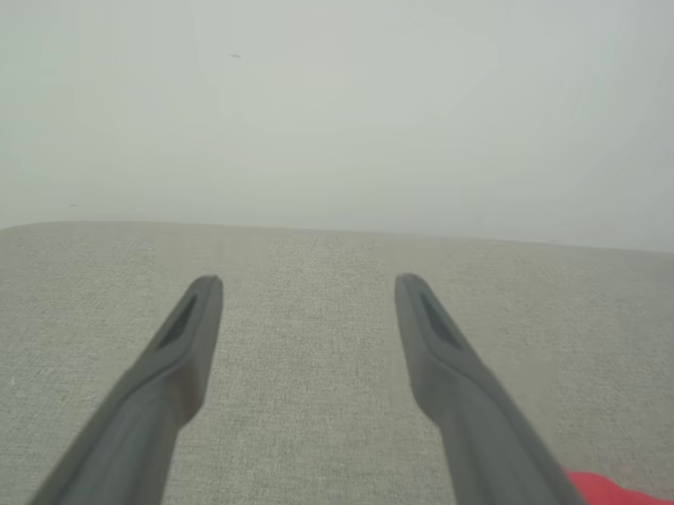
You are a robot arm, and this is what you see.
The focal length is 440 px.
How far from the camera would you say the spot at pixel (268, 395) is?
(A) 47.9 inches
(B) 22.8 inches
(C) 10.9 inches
(C)
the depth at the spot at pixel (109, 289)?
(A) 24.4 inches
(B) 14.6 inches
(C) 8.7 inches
(B)
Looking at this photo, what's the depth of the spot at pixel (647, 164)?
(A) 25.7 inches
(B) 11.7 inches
(A)
